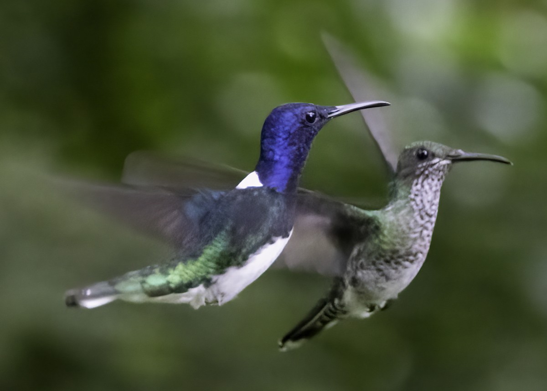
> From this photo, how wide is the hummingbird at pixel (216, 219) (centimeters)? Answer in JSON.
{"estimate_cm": 3.2}
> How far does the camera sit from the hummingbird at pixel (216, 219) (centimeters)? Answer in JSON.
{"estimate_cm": 32.0}
